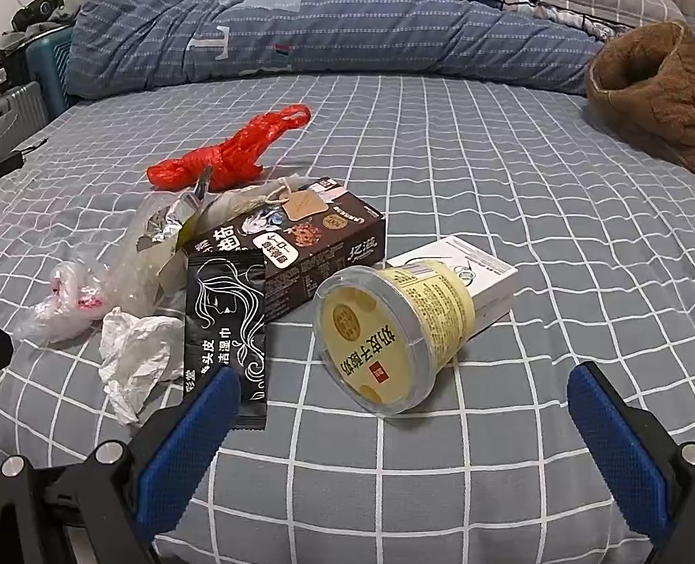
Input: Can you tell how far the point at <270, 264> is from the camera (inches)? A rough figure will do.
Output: 11 inches
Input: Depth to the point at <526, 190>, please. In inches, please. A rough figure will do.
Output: 17 inches
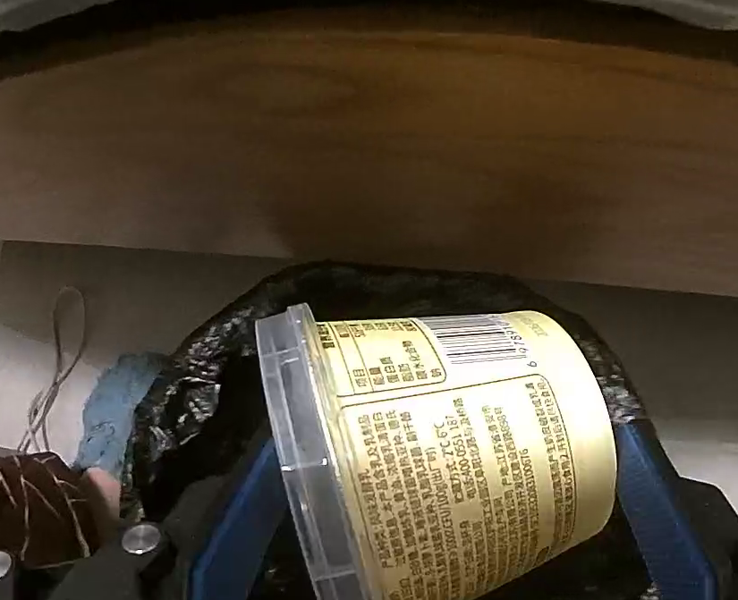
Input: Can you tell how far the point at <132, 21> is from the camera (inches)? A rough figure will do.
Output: 6 inches
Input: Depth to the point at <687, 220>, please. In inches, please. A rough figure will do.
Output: 7 inches
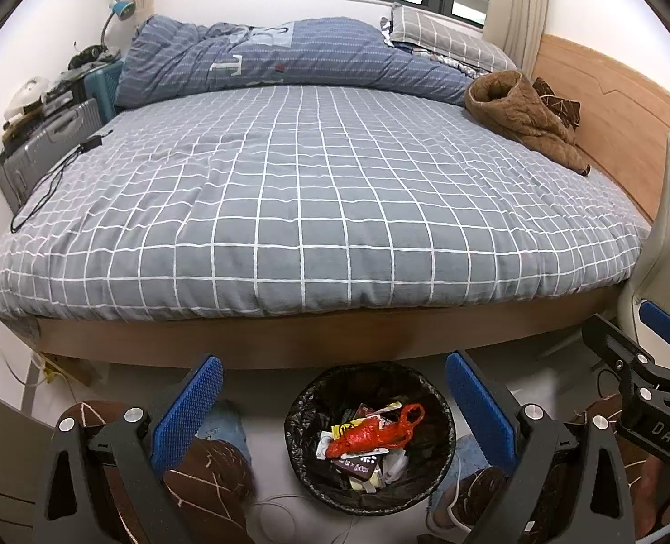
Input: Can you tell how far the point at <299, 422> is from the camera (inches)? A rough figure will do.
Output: 15 inches
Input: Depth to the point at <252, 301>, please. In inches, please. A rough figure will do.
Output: 11 inches
